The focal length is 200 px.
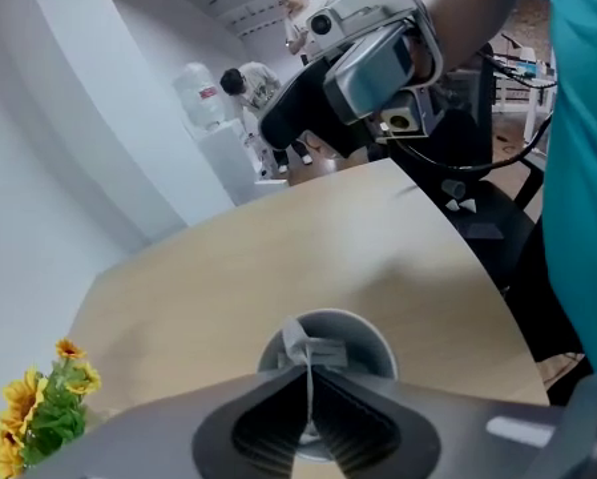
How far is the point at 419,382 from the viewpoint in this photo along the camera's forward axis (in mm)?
114

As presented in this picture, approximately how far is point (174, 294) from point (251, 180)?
1215mm

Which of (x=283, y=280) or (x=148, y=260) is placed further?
(x=148, y=260)

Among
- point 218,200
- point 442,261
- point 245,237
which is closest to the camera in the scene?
point 442,261

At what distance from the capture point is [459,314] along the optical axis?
0.142m

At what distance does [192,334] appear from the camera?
21.1 centimetres

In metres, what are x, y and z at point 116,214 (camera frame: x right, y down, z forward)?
(-0.763, -0.131, 0.685)

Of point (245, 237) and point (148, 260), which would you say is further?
point (148, 260)

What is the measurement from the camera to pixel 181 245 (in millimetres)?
393

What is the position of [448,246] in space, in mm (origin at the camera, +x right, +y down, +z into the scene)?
(169, 3, 196)

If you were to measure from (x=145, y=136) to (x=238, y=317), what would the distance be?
2.820 feet

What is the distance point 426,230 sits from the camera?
0.730 feet

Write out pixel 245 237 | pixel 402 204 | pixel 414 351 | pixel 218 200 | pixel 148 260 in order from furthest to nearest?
pixel 218 200 → pixel 148 260 → pixel 245 237 → pixel 402 204 → pixel 414 351

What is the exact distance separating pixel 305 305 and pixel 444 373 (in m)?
0.143

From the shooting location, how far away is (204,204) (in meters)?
0.952

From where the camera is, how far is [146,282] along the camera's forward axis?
33.7 centimetres

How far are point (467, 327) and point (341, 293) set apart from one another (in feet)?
0.407

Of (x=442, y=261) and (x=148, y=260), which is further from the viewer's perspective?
(x=148, y=260)

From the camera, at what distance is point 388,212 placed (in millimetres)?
267

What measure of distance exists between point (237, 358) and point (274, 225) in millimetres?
210

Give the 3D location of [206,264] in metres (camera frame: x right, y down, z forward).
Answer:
(-0.150, 0.037, 0.309)

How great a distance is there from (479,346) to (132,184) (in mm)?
999

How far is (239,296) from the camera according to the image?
236 millimetres
